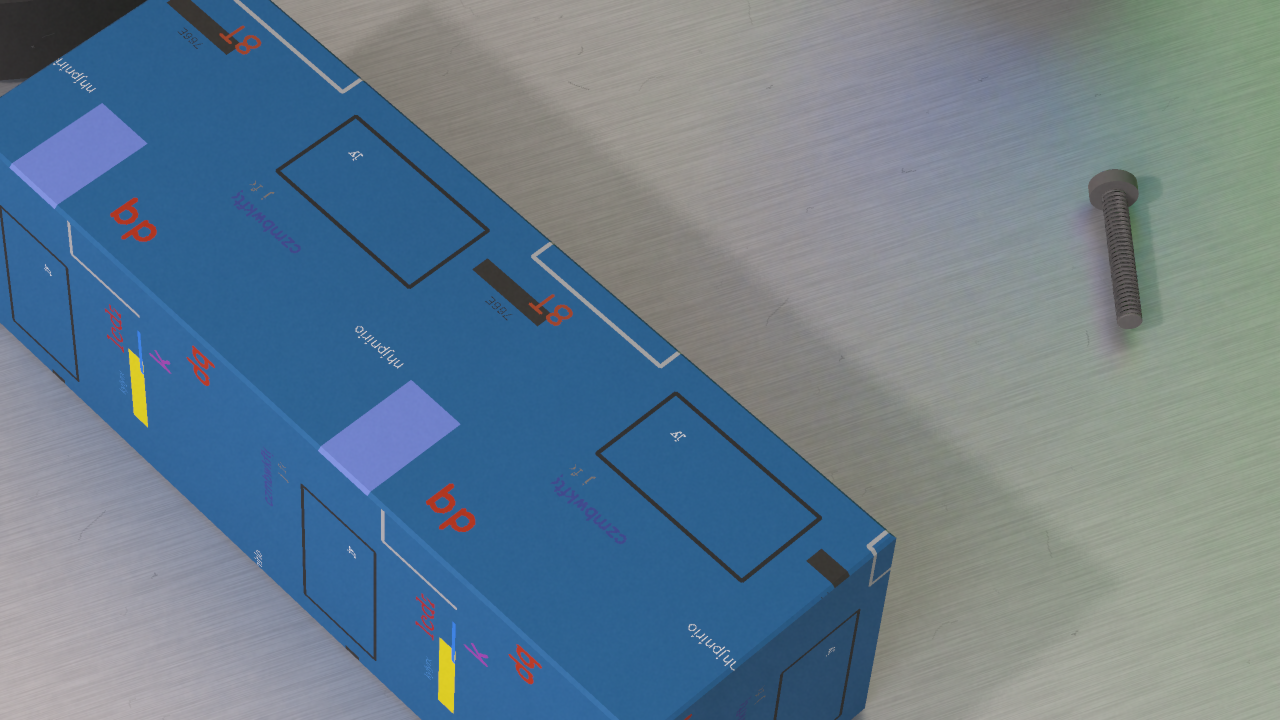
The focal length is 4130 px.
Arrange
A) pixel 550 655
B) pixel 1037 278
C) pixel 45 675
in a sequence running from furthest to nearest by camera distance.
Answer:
1. pixel 1037 278
2. pixel 45 675
3. pixel 550 655

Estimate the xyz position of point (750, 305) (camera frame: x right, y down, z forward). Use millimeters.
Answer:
(25, -12, 937)

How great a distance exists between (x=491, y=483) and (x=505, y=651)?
34 millimetres

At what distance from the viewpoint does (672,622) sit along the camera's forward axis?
0.807 meters

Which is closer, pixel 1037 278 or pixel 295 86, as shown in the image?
pixel 295 86

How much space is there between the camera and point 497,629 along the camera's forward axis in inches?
31.91

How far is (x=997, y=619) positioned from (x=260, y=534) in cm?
16.0

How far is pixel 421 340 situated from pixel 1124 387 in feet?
0.578

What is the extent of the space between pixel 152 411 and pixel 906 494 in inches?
6.54

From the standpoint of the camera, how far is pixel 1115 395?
928mm

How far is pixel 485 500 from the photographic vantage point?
0.821 meters

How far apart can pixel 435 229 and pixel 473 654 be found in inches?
3.66

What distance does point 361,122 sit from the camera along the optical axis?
876mm

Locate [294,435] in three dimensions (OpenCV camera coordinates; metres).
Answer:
(-0.070, 0.015, 0.832)

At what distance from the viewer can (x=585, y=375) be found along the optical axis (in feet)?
2.758

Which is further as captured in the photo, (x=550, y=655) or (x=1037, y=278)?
(x=1037, y=278)

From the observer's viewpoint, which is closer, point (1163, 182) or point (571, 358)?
point (571, 358)

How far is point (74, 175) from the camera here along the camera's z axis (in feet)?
2.834

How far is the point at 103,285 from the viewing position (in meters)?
0.863

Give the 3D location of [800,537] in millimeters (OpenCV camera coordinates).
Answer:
(32, 35, 820)

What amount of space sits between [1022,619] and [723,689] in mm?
110

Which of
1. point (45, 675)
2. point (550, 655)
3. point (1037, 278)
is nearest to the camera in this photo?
point (550, 655)

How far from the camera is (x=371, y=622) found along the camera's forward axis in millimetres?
858
